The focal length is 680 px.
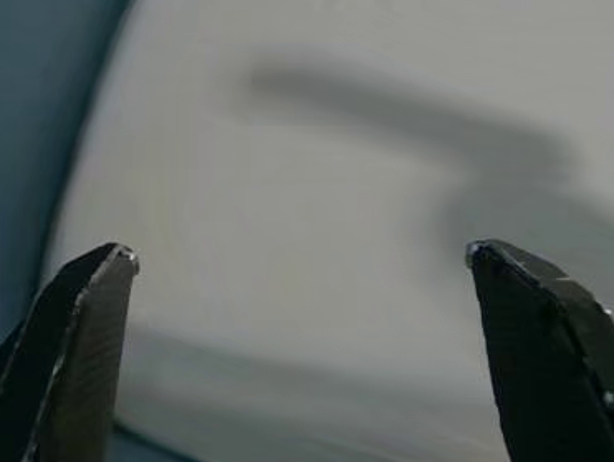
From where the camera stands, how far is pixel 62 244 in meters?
0.322

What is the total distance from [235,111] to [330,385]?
14.9 cm

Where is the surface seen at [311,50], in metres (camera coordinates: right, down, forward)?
(0.003, -0.100, 0.368)

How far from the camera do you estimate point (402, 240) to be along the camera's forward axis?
0.303m

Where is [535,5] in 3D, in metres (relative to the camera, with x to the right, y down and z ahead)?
(0.127, -0.126, 0.377)

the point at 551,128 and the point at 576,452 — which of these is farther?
the point at 551,128

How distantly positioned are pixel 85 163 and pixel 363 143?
0.474 feet

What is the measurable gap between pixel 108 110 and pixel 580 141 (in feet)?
0.790

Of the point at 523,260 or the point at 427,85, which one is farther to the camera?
the point at 427,85

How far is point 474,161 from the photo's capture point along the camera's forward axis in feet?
1.060

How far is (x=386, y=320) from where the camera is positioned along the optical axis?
28.6 centimetres

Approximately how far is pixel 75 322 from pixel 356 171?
0.250m

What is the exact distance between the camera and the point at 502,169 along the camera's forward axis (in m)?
0.319

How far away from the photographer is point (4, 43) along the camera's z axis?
11.63 inches

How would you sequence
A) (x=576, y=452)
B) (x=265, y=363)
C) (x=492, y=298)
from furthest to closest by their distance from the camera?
(x=265, y=363) > (x=492, y=298) > (x=576, y=452)

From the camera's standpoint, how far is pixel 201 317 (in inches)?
11.50

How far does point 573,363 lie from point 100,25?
0.373m

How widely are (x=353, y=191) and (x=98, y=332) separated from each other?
0.768ft

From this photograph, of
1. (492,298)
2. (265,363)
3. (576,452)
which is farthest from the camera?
(265,363)

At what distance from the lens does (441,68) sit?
355 mm

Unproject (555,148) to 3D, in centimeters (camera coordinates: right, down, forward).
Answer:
(11.7, -4.0, 32.4)

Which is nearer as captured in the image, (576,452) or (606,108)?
(576,452)

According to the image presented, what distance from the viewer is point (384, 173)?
32.3cm
